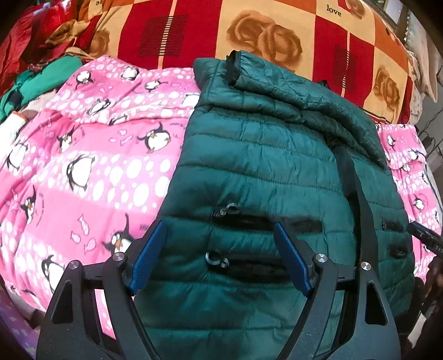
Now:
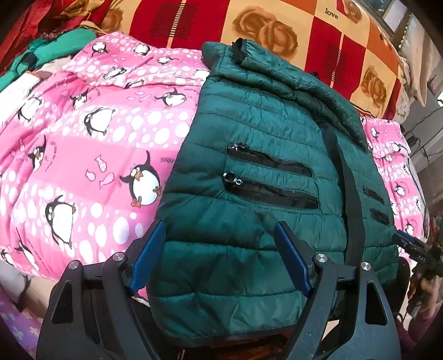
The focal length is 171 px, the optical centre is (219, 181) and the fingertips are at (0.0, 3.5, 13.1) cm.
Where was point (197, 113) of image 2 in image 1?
[179, 163]
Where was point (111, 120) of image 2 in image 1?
[91, 172]
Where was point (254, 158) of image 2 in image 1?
[247, 225]
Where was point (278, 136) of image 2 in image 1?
[283, 182]
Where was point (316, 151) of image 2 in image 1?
[329, 193]
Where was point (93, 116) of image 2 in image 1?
[74, 167]
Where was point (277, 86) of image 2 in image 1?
[280, 108]
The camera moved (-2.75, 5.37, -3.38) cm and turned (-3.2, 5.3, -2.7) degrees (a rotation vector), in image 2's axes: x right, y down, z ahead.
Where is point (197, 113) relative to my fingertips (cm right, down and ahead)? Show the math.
In image 1: (179, 163)
Lens distortion: too large to triangulate
Estimated depth ≈ 19.1 cm
Right of the camera ≈ -2.6 cm
Down from the camera ≈ -8.1 cm
Offset = (right, down, depth) - fingertips = (-2.6, -8.1, 19.1) - (0.0, 3.5, 13.1) = (-2.6, -11.6, 6.0) cm
Would the fingertips close on that exact spot? no
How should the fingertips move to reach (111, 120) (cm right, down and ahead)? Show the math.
In image 1: (91, 172)
Lens distortion: too large to triangulate
Estimated depth ≈ 18.5 cm
Right of the camera ≈ -14.4 cm
Down from the camera ≈ -8.2 cm
Offset = (right, down, depth) - fingertips = (-14.4, -8.2, 18.5) - (0.0, 3.5, 13.1) = (-14.4, -11.7, 5.4) cm
Would the fingertips close on that exact spot? no
